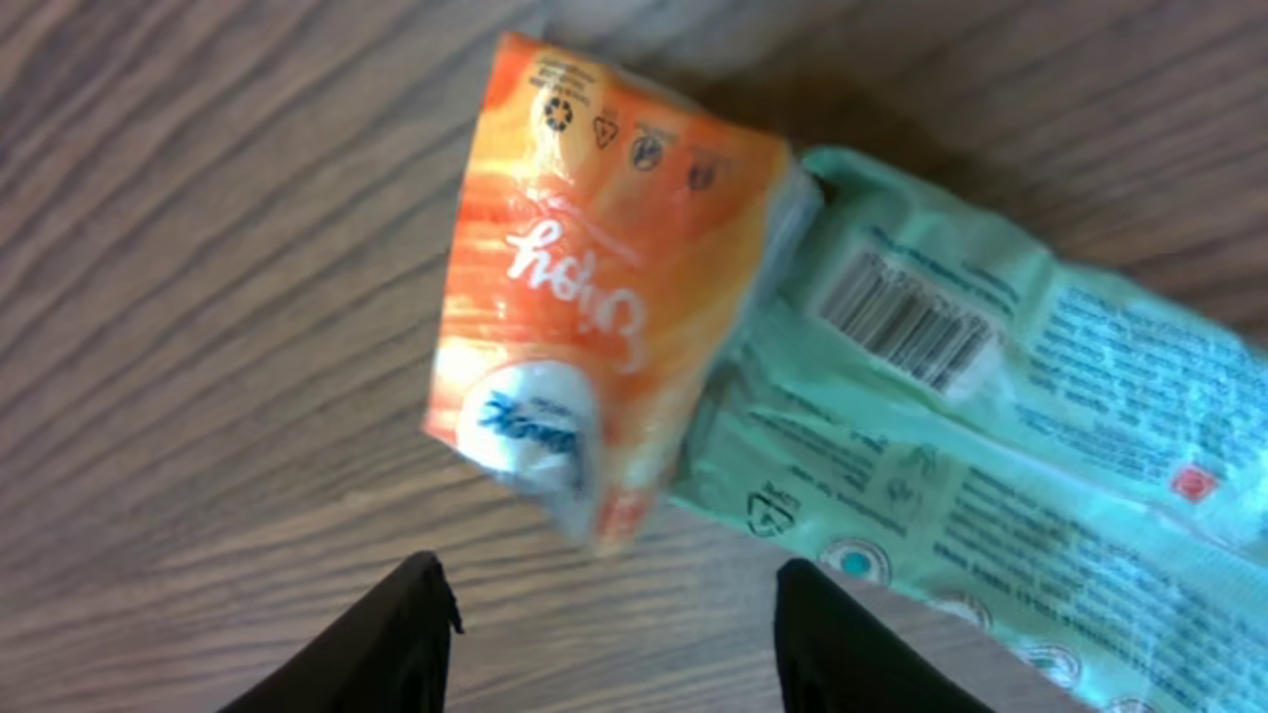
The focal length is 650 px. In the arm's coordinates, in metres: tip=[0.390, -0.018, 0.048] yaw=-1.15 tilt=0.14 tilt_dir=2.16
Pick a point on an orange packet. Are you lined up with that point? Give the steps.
Orange packet: at (609, 169)
Going straight down, the gripper lands at: (662, 405)
Error right in the image: about -0.005 m
Error up in the image: about 0.057 m
Image right, in the arm's axes = (cos(yaw), sin(yaw)) = (cos(-1.15), sin(-1.15)) = (0.408, -0.913)
Image up, in the arm's axes = (-sin(yaw), cos(yaw)) = (0.913, 0.408)
Move = error right * image right + error up * image up = -0.005 * (0.408, -0.913) + 0.057 * (0.913, 0.408) = (0.050, 0.028) m
Target = tip + move = (0.390, -0.018) + (0.050, 0.028) = (0.440, 0.010) m
Distance to move = sqrt(0.050^2 + 0.028^2) = 0.057 m
Lined up (within 0.02 m)? 0.057 >= 0.02, so no
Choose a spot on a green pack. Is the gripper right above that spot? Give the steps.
Green pack: at (979, 428)
Going straight down, the gripper lands at: (662, 405)
Error right in the image: about 0.058 m
Error up in the image: about 0.012 m (measured in the arm's xy plane; from this camera angle, the point appears below the landing spot)
Image right, in the arm's axes = (cos(yaw), sin(yaw)) = (cos(-1.15), sin(-1.15)) = (0.408, -0.913)
Image up, in the arm's axes = (-sin(yaw), cos(yaw)) = (0.913, 0.408)
Move = error right * image right + error up * image up = 0.058 * (0.408, -0.913) + 0.012 * (0.913, 0.408) = (0.035, -0.048) m
Target = tip + move = (0.390, -0.018) + (0.035, -0.048) = (0.425, -0.066) m
Distance to move = sqrt(0.035^2 + (-0.048)^2) = 0.059 m
Lined up (within 0.02 m)? 0.059 >= 0.02, so no
